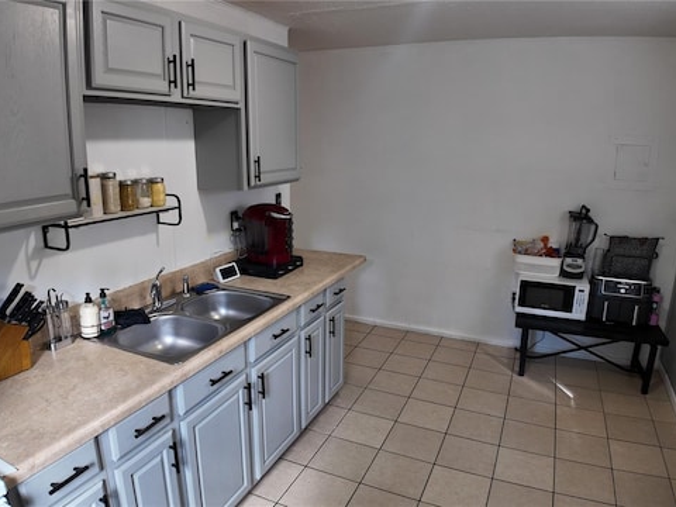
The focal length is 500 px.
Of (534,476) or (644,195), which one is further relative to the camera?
(644,195)

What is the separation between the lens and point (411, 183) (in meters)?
4.10

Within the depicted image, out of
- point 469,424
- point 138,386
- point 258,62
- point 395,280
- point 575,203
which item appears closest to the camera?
point 138,386

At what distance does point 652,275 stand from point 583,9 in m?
1.89

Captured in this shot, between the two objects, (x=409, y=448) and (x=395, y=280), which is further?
(x=395, y=280)

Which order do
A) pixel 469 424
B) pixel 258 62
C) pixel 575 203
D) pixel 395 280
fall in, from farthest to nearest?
pixel 395 280 > pixel 575 203 > pixel 469 424 > pixel 258 62

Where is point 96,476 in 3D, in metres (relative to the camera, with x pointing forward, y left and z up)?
(1.45, 0.72, -0.67)

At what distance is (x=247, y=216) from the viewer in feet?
9.28

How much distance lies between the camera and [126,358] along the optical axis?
1.76 m

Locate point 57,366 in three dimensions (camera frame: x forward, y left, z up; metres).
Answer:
(1.68, 0.98, -0.39)

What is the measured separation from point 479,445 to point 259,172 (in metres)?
1.92

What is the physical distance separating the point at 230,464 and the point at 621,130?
3287 millimetres

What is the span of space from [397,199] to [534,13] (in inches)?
66.9

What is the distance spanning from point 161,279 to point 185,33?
3.73ft

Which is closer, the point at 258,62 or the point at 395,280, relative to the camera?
the point at 258,62

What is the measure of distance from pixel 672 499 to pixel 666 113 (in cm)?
237

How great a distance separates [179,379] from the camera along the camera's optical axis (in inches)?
65.5

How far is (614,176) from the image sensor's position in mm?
3580

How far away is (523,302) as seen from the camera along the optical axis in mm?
3547

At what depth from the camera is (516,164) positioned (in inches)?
149

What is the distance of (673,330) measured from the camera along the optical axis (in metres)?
3.42

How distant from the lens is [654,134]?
11.4 ft

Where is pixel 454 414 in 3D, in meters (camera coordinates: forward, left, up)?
(3.11, -0.71, -0.99)
